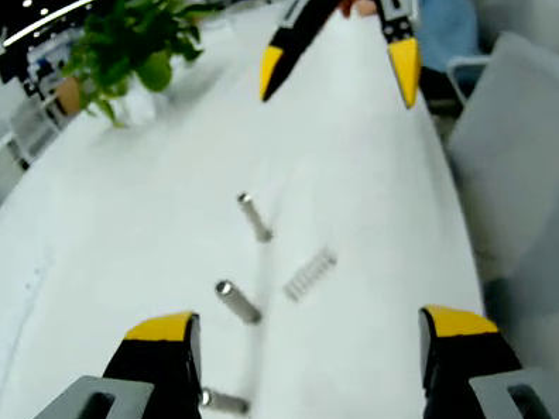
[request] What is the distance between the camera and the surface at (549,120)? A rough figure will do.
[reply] Estimated at 16cm.
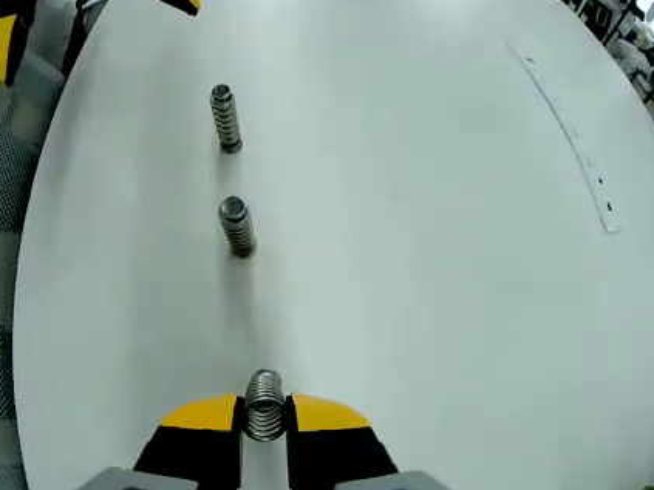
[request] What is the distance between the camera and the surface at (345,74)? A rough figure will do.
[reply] Estimated at 27cm.
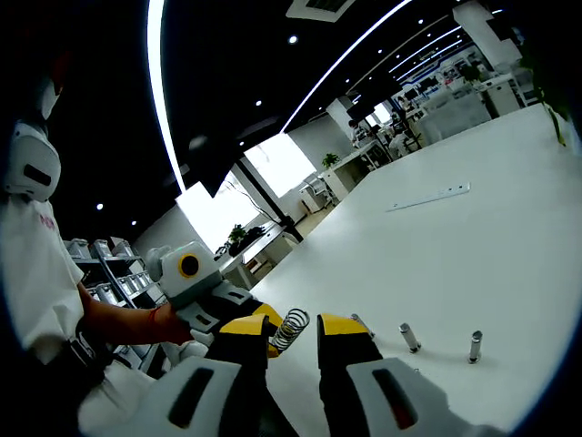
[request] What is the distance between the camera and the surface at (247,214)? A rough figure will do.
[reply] Estimated at 469cm.
